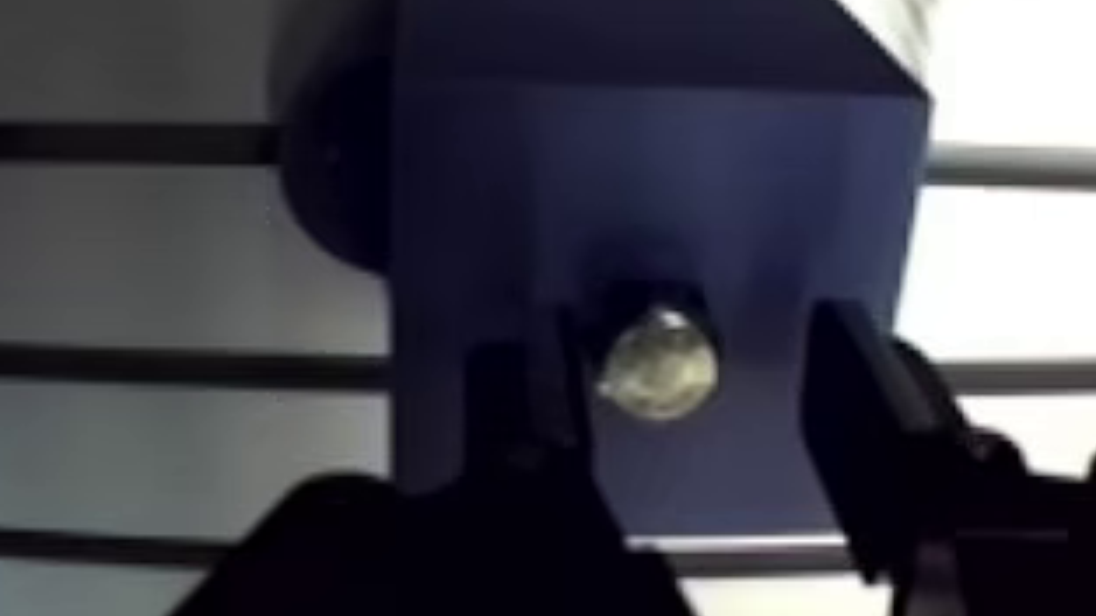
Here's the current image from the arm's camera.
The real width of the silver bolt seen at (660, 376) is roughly 1.5 centimeters.
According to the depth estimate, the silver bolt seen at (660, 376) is 18.0 centimeters from the camera.
